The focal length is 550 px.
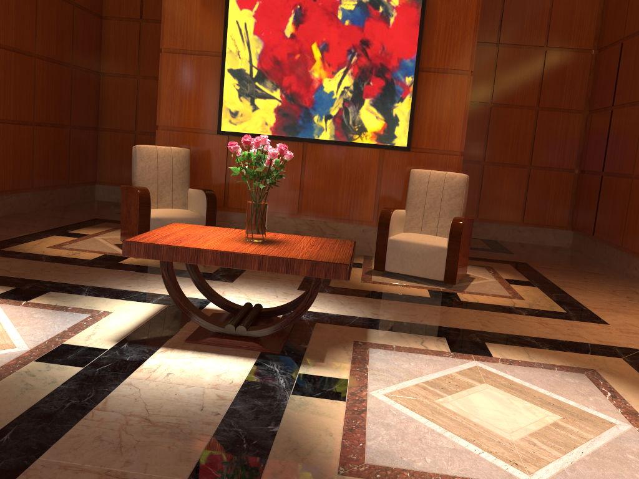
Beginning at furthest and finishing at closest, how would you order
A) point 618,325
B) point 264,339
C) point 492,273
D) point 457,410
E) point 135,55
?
point 135,55 > point 492,273 > point 618,325 > point 264,339 > point 457,410

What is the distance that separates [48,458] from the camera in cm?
182

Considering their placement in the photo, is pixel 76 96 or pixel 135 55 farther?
pixel 135 55

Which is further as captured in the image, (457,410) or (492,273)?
(492,273)

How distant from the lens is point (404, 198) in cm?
569

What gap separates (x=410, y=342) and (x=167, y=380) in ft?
4.72

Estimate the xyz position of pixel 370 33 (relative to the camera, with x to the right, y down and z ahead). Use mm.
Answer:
(503, -1816, 5474)

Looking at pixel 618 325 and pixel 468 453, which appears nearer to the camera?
pixel 468 453

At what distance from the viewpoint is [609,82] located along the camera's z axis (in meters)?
6.88

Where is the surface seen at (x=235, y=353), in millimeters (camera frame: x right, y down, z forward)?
(-432, 703, 2844)

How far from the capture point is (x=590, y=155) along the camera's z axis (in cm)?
724

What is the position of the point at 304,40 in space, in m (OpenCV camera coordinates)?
(-0.15, -1.77, 5.55)

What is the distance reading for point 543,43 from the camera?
7.43 metres

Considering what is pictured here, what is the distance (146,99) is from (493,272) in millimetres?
5461

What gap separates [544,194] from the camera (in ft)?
25.1

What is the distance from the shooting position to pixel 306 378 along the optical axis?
262 centimetres

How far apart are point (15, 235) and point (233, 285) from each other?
2.56 metres

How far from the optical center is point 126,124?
8.15m

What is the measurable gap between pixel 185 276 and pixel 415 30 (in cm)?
323

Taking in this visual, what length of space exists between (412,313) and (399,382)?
122 centimetres

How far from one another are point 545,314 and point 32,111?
6034 millimetres

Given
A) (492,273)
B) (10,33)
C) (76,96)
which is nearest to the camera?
(492,273)

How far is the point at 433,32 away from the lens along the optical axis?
5473mm
